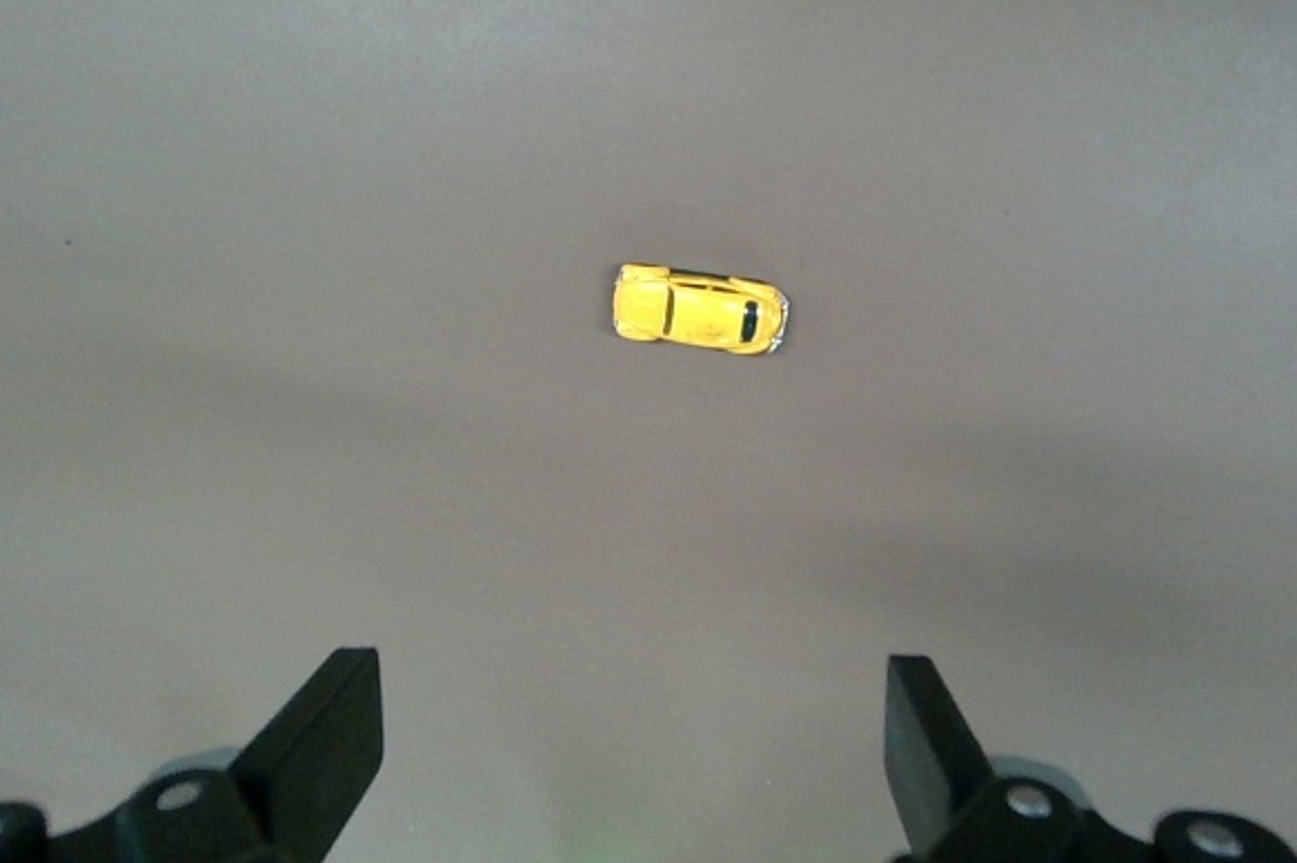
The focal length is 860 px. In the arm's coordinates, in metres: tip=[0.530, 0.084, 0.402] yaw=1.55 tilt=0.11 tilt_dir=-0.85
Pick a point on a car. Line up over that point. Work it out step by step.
Car: at (697, 310)
Spot straight below the gripper: (721, 342)
Offset right in the image ≈ -0.014 m
Offset up in the image ≈ 0.021 m
Image right, in the arm's axes = (cos(yaw), sin(yaw)) = (cos(1.55), sin(1.55)) = (0.021, 1.000)
Image up, in the arm's axes = (-sin(yaw), cos(yaw)) = (-1.000, 0.021)
Move = offset right × image right + offset up × image up = -0.014 × (0.021, 1.000) + 0.021 × (-1.000, 0.021) = (-0.021, -0.014) m
New position = tip + move = (0.530, 0.084) + (-0.021, -0.014) = (0.509, 0.070) m
Length of the move = √((-0.021)² + (-0.014)²) = 0.025 m
Lined up already (within 0.02 m)? 0.025 ≥ 0.02, so no
